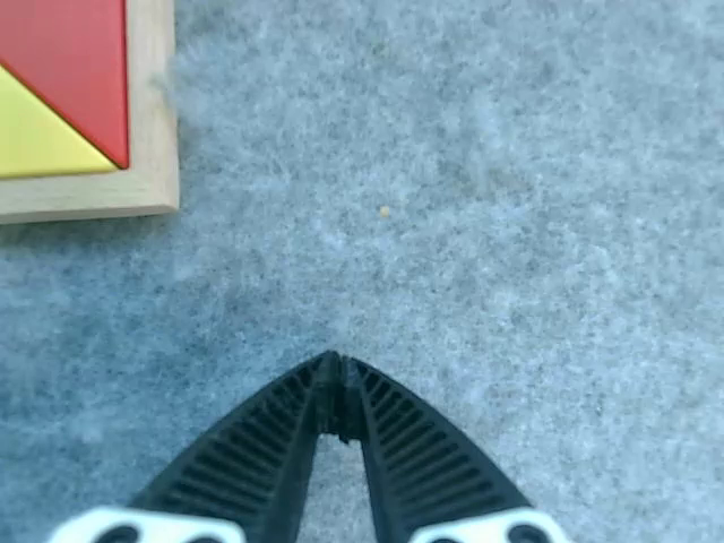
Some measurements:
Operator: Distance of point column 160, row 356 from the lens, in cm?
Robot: Approx. 13.1 centimetres
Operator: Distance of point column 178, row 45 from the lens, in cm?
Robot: Approx. 14.2 centimetres
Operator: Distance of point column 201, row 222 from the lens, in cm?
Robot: Approx. 13.6 centimetres
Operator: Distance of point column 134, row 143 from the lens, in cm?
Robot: Approx. 12.9 centimetres
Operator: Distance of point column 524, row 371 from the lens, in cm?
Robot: Approx. 13.6 centimetres
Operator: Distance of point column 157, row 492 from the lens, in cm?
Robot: Approx. 8.2 centimetres
